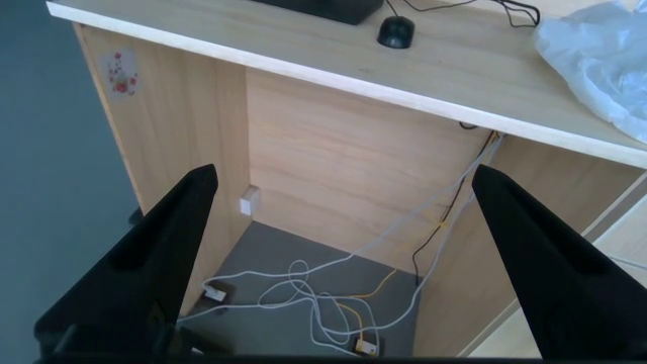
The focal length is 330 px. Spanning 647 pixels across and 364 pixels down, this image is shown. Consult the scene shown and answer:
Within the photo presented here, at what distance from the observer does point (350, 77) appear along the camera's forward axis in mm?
366

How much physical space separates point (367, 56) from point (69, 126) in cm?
155.3

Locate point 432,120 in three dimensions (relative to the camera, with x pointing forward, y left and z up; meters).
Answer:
(0.880, -0.288, 0.182)

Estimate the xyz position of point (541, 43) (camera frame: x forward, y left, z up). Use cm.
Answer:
(44.1, -29.1, 19.6)

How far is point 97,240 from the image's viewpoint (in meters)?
1.270

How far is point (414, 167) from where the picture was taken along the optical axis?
98.8 cm

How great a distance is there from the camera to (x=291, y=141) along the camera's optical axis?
104.4 cm

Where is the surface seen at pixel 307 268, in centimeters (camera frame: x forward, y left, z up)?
(126.3, 6.1, -30.0)

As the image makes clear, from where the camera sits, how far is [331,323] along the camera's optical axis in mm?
1141

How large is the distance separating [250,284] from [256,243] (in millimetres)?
173

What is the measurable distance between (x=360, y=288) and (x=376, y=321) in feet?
0.411

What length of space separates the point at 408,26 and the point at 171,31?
12.50 inches

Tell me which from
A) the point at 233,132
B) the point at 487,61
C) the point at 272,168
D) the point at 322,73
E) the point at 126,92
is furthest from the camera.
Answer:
the point at 272,168

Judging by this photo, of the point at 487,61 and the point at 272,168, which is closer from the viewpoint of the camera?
the point at 487,61

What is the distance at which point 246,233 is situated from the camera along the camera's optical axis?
1.344 meters

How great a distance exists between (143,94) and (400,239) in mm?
931

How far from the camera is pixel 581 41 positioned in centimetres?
40.3

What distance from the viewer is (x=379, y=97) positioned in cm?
36.6

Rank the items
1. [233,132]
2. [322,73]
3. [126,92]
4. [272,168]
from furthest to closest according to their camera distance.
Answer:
[272,168], [233,132], [126,92], [322,73]

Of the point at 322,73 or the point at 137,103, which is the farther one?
the point at 137,103

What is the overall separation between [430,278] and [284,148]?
66.8 cm

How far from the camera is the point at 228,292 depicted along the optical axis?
3.911 ft

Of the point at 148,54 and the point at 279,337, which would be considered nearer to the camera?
the point at 148,54
